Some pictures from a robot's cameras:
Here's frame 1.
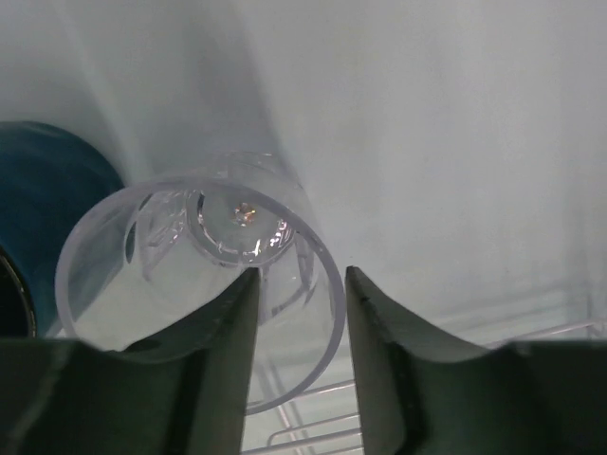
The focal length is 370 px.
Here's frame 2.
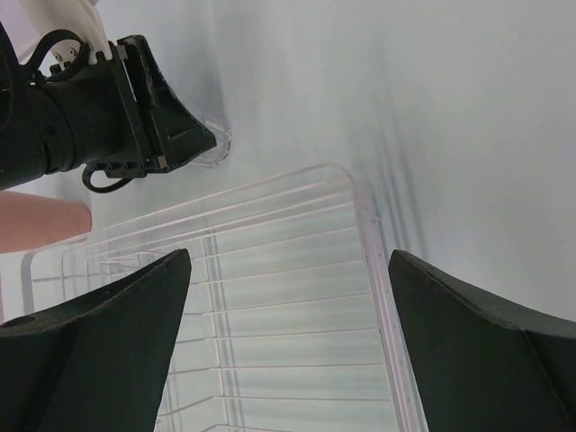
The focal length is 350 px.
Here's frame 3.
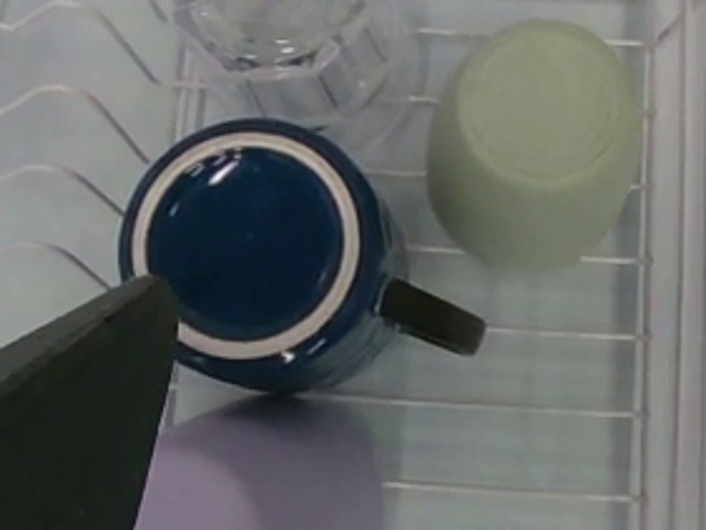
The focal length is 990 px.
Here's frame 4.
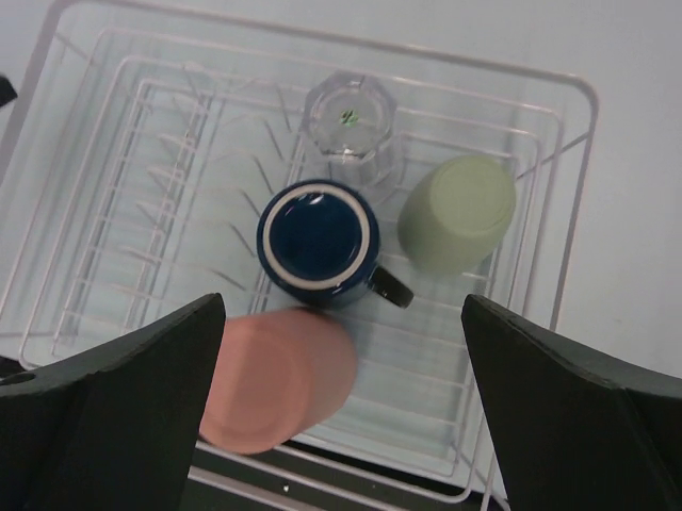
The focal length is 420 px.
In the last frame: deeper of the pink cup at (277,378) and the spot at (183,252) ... The spot at (183,252)
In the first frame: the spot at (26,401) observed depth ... 3.1 cm
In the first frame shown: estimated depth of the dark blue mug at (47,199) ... 12.0 cm
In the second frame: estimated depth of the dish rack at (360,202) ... 32.7 cm
